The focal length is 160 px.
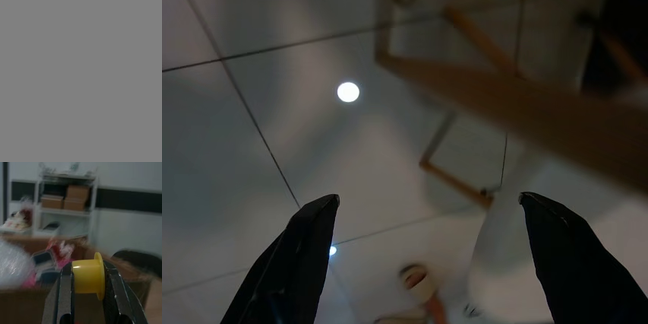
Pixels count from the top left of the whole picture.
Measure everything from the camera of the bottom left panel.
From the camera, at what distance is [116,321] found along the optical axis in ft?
0.22

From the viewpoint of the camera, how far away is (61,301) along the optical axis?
69mm

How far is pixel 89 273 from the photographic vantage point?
0.314 ft

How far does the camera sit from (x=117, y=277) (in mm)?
84

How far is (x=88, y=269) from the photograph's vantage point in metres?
0.10

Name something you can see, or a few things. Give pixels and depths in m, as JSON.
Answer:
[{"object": "small yellow cap", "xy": [88, 276], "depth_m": 0.095}]

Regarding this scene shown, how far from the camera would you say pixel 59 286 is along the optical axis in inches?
3.05

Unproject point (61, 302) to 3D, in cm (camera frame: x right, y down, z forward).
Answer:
(-0.9, 2.6, 6.9)

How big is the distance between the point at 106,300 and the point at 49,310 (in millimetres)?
32

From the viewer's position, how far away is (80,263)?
0.10 m

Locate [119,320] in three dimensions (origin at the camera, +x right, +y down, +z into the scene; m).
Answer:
(0.016, 0.032, 0.067)

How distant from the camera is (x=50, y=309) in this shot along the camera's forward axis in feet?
0.22
